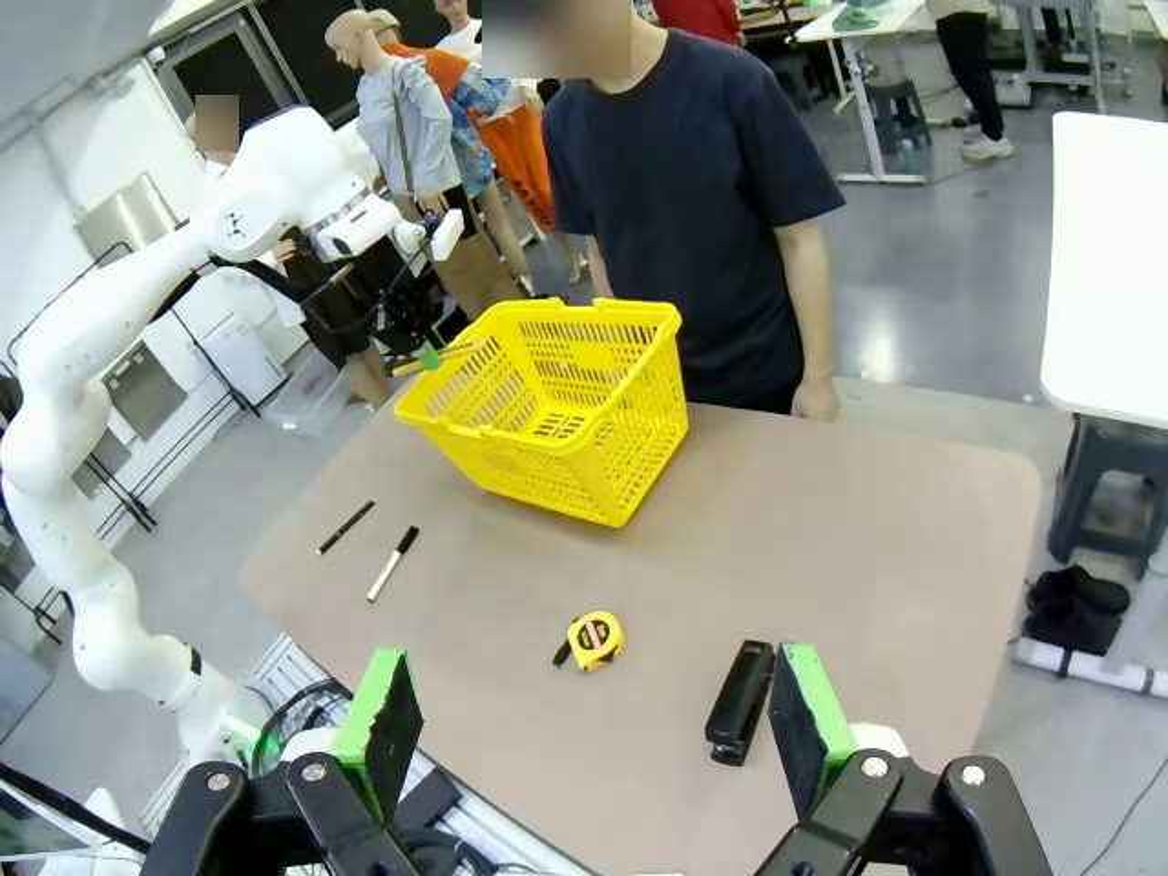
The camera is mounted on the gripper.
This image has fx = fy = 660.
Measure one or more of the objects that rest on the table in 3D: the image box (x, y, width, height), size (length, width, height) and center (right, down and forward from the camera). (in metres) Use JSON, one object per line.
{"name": "black stapler", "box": [704, 641, 72, 125], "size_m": [0.117, 0.038, 0.040], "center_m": [0.151, 0.248, 0.574]}

